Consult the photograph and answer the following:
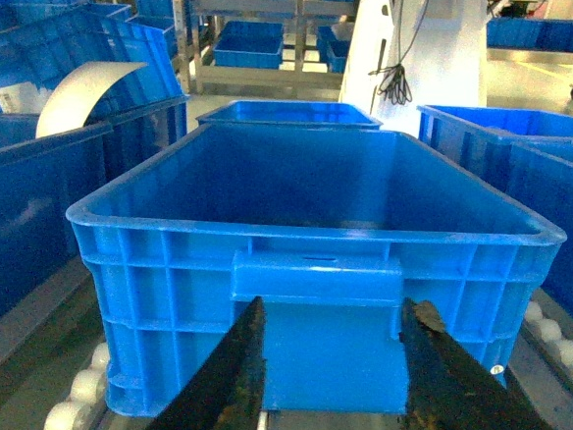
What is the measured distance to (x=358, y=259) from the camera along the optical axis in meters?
0.24

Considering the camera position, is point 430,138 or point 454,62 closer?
point 430,138

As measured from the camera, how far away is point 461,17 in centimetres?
124.0

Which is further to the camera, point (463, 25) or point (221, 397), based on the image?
point (463, 25)

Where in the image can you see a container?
(311, 237)

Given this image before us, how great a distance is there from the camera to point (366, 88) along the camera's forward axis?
53.61 inches

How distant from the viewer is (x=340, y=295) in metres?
0.24

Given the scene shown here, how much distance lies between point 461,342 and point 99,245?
0.25 metres

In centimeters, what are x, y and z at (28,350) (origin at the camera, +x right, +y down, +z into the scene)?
(-22.9, 12.1, 35.6)

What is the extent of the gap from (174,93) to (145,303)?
0.79 m

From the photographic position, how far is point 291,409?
0.30 meters

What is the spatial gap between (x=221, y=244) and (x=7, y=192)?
29.2cm

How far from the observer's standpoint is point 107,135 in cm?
62.8

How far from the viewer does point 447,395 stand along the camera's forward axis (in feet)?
0.23

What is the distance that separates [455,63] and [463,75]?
0.05 m

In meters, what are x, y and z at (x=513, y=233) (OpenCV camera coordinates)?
(0.167, 0.013, 0.285)

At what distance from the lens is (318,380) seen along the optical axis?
283 mm
